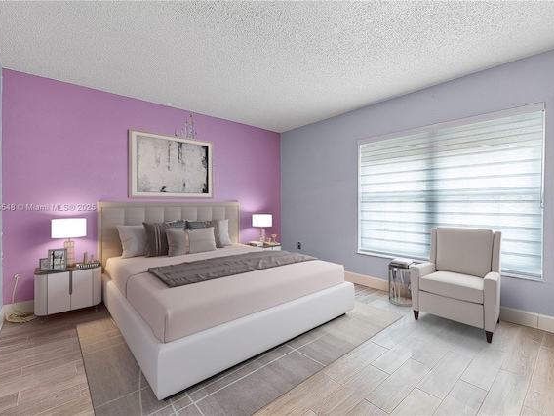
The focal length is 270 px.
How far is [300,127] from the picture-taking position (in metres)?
5.30

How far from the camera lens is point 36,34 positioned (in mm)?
2461

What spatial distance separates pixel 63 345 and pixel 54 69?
2858 mm

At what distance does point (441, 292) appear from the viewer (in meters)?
2.71

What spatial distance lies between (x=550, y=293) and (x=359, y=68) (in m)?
2.98

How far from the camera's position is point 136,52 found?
271 cm

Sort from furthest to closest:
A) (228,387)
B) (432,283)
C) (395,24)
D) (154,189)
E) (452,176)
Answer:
(154,189) > (452,176) > (432,283) > (395,24) > (228,387)

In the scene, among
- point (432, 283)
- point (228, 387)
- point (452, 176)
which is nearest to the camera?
point (228, 387)

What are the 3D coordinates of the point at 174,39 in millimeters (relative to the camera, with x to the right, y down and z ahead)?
(-932, -1527, 2499)

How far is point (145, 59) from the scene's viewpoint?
9.29ft

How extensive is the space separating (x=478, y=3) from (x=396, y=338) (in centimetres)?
283

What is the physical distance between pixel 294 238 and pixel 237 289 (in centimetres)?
334

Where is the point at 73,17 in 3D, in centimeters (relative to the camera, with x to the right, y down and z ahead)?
(-163, -153, 223)

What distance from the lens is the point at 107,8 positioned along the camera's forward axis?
2124mm

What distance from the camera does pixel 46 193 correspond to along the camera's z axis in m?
3.26

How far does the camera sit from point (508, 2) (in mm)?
1993

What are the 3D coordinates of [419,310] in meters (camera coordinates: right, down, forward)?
(1.54, 1.10, 2.90)

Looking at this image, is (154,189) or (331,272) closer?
(331,272)

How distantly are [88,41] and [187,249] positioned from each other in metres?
2.37

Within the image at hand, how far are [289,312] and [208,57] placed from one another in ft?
8.56

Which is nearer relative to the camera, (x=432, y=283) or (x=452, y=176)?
(x=432, y=283)

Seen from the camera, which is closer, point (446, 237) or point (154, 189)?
point (446, 237)

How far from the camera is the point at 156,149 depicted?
407 centimetres
